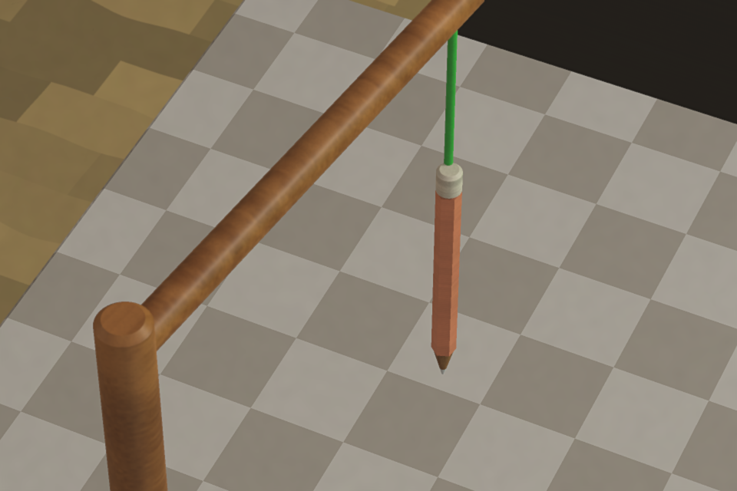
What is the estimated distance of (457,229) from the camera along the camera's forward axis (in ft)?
2.735

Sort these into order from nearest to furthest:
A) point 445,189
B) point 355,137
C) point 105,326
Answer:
point 105,326 → point 355,137 → point 445,189

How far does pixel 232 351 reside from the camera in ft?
3.994

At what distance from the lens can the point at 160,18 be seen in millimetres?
2651

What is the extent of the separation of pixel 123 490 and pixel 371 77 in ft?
0.418

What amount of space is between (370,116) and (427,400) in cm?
46.5

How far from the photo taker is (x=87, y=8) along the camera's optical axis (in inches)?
104.74

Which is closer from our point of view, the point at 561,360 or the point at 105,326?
the point at 105,326

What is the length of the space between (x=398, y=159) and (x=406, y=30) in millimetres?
536

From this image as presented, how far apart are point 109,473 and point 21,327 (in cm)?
51.1

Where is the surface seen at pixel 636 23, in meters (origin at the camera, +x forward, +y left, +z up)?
(1.651, -0.156, 0.130)

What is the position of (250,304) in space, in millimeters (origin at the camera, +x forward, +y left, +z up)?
(1236, 52, -26)

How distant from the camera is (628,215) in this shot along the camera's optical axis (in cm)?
127.3

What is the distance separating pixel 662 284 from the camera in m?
1.245

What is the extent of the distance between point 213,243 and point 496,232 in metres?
0.564

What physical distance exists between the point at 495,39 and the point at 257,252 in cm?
48.8

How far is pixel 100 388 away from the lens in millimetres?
698

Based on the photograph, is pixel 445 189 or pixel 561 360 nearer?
pixel 445 189

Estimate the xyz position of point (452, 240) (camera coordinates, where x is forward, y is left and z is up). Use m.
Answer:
(0.834, -0.025, 0.001)

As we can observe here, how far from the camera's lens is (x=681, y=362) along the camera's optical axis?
3.982 ft

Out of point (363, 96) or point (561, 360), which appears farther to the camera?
point (561, 360)

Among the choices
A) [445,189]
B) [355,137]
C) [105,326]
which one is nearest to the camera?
[105,326]

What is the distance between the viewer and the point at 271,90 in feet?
4.356
